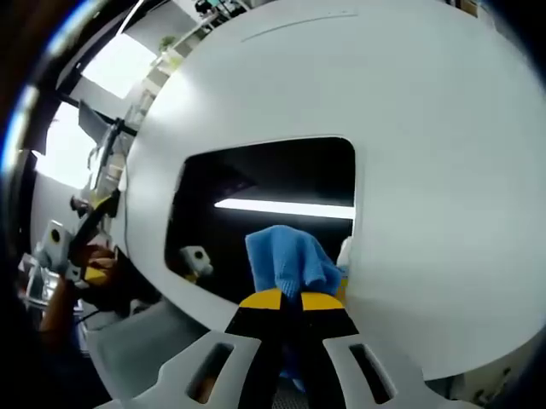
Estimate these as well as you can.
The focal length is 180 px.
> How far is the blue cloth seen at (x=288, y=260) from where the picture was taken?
That's 4.2 in.
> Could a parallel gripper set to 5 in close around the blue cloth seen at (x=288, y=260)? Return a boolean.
true
